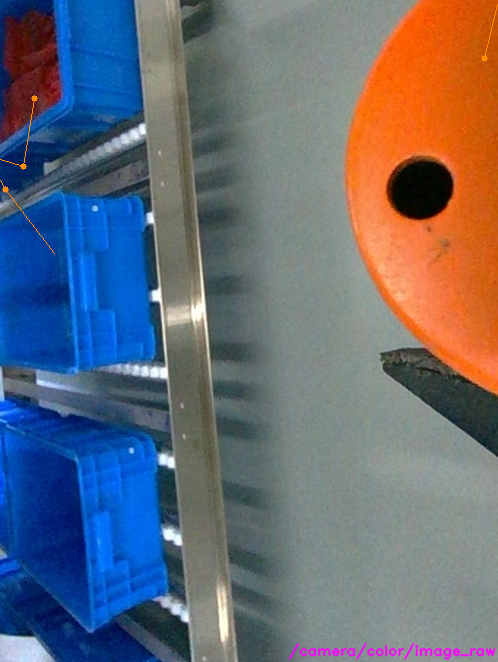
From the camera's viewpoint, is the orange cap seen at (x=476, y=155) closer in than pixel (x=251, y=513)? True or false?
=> true
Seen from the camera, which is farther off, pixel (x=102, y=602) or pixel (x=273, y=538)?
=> pixel (x=273, y=538)
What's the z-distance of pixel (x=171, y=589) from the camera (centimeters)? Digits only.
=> 124.9
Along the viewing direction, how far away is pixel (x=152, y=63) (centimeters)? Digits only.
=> 105.1
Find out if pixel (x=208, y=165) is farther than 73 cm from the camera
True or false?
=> true
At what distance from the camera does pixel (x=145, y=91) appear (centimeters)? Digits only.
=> 103.7
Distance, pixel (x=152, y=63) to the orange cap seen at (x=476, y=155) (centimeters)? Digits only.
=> 111.2
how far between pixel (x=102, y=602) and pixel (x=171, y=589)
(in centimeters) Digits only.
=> 19.0
